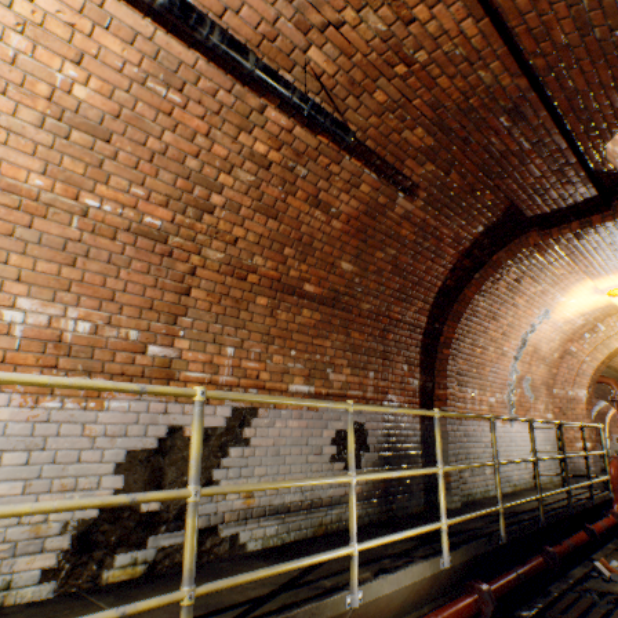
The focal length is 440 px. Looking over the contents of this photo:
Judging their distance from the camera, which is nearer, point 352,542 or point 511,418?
point 352,542

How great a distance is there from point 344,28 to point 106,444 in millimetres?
3441

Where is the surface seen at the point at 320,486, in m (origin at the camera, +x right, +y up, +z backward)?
(0.13, -1.94, -4.71)

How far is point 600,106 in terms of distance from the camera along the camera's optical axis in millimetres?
3860

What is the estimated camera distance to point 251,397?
2568 mm

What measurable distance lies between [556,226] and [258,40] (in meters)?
4.62

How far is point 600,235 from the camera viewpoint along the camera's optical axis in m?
6.13

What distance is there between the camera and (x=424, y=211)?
5.25m

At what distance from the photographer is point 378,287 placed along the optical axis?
18.4 feet

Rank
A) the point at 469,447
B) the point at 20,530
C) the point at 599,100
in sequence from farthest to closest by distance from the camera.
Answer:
the point at 469,447
the point at 599,100
the point at 20,530

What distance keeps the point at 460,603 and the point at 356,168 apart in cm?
419

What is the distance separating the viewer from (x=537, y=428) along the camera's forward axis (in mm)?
9184

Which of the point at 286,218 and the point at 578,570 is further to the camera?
the point at 578,570

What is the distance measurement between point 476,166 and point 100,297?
3832 millimetres

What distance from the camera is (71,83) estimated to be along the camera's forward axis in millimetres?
3006

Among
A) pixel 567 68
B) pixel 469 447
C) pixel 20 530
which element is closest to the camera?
pixel 20 530

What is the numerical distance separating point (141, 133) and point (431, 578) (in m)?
4.20

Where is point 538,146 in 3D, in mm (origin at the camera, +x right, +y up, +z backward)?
(2260, 1578, -4344)

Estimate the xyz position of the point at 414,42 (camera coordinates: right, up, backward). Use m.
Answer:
(0.77, 1.91, -3.26)

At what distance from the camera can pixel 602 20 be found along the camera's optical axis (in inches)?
118

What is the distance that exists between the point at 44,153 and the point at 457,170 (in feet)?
12.6

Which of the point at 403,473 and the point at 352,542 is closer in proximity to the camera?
the point at 352,542

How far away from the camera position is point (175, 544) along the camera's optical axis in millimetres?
3484
